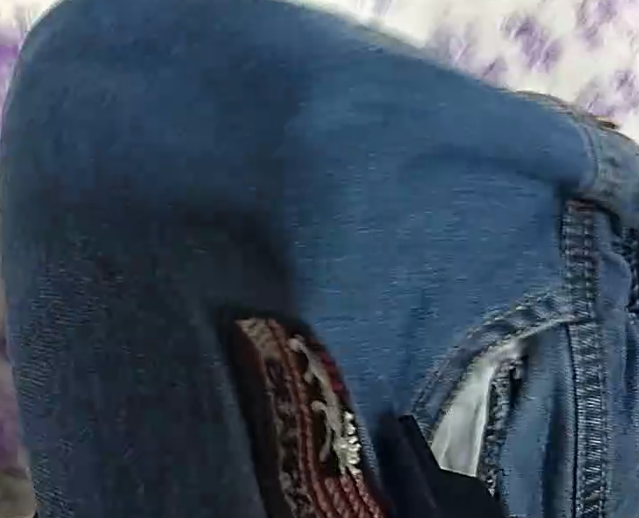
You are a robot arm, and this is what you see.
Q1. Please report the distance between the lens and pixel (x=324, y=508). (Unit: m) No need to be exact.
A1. That's 0.09 meters.

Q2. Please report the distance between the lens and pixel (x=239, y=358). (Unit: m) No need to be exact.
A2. That's 0.09 meters.

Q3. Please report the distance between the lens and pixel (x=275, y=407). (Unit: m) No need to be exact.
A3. That's 0.09 meters.

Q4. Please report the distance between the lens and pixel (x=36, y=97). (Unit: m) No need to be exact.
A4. That's 0.09 meters.

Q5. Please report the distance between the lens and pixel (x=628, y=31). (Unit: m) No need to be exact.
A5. That's 0.38 meters.

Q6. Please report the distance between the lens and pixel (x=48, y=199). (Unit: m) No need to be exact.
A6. That's 0.08 meters.

